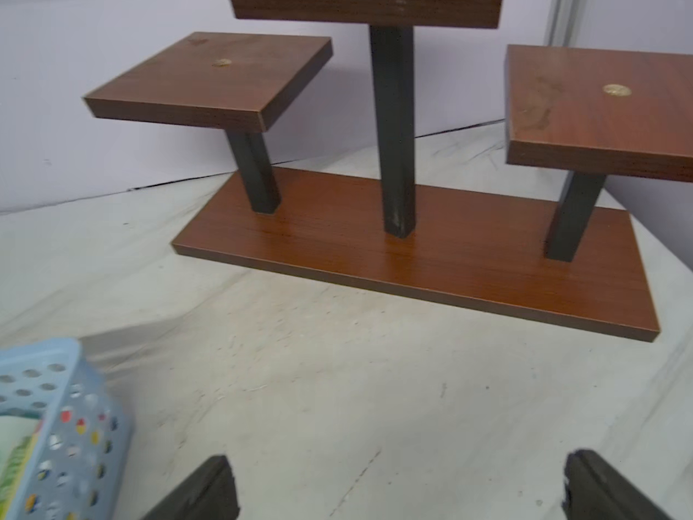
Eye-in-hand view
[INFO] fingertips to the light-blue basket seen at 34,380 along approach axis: 12.2 cm
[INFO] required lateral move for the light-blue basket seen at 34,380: left
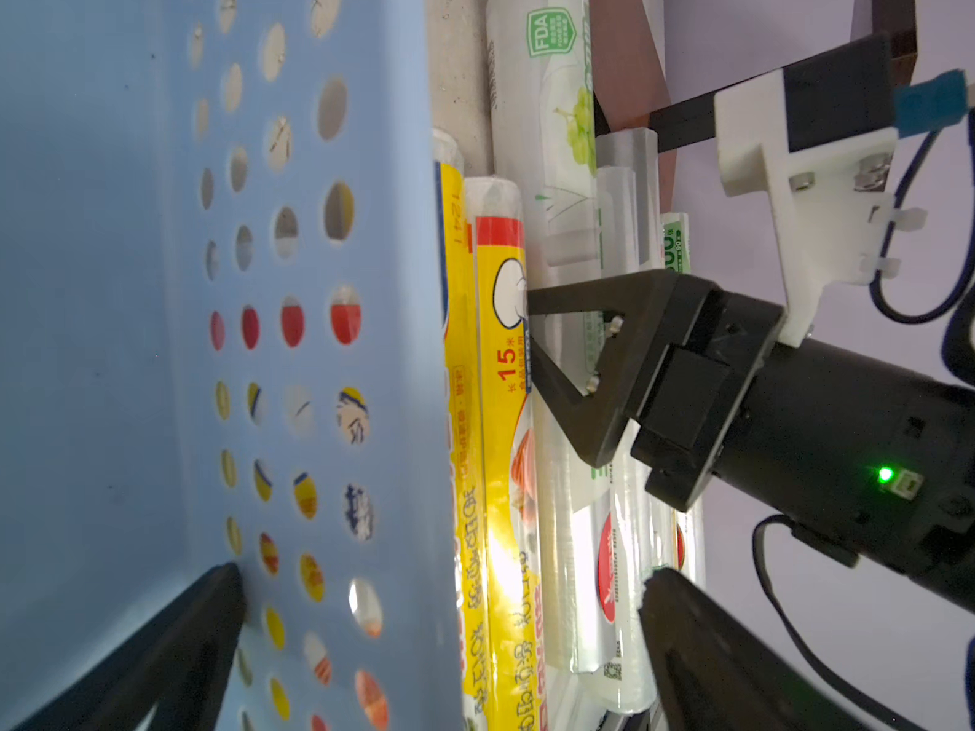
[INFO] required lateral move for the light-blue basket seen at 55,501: left
